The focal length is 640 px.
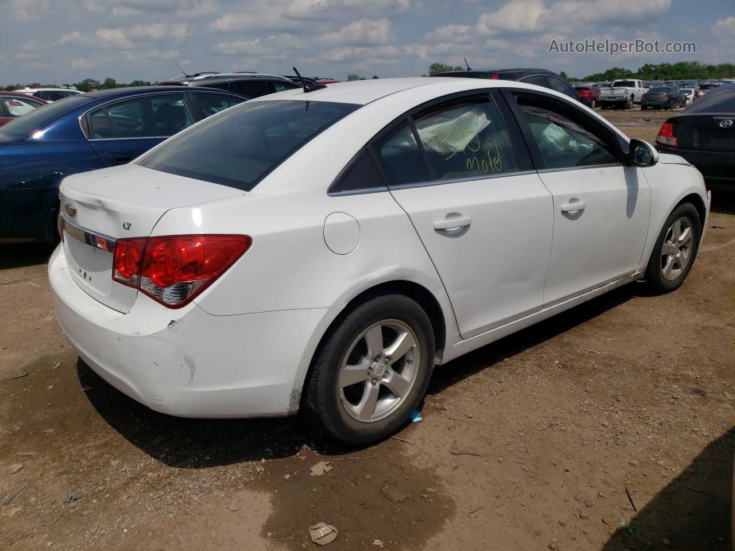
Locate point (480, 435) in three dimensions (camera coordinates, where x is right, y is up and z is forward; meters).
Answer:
(0.55, -0.78, 3.11)

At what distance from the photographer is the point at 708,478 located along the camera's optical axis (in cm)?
277

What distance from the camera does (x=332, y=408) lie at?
9.02 ft

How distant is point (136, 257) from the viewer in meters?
2.47

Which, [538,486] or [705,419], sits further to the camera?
[705,419]

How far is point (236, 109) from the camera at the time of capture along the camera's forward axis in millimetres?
3730

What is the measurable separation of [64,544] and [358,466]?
121 cm

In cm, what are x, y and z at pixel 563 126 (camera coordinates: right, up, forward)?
(120, 92, 392)

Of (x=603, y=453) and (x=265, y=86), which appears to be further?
(x=265, y=86)

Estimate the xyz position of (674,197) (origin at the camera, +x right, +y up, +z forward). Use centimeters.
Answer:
(219, 56, 455)

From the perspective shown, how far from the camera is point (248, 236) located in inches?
96.3

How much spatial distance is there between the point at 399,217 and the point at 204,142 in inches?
47.0

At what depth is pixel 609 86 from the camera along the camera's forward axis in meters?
39.7

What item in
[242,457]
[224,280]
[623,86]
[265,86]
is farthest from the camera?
[623,86]

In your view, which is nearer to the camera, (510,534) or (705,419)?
(510,534)

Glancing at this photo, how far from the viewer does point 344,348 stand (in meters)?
2.71

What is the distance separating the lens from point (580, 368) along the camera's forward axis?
3793 mm

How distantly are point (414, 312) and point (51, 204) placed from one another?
4039 millimetres

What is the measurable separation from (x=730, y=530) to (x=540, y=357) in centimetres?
160

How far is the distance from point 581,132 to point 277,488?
2.83 m

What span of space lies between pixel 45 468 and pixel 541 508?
7.14 feet

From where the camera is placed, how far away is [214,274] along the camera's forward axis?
94.2 inches

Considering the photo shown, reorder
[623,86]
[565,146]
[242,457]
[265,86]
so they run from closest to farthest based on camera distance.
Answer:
[242,457]
[565,146]
[265,86]
[623,86]
